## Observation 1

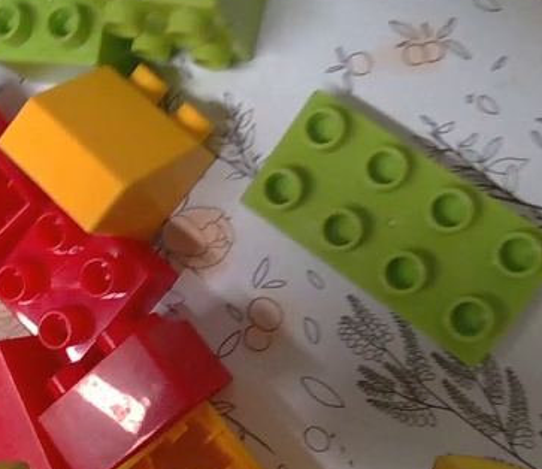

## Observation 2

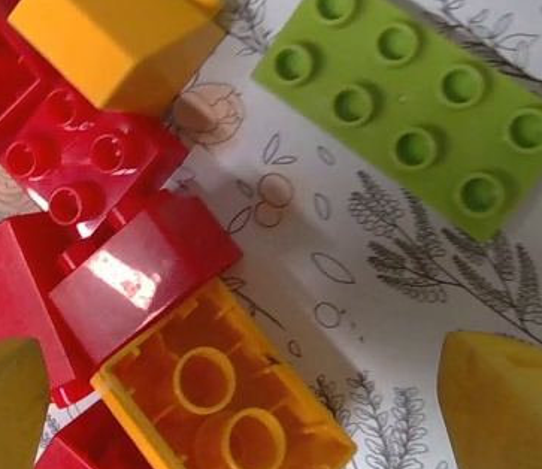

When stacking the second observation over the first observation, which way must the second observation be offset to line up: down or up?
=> Down.
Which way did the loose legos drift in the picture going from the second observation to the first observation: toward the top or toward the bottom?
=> Toward the bottom.
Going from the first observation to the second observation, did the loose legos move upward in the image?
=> Yes.
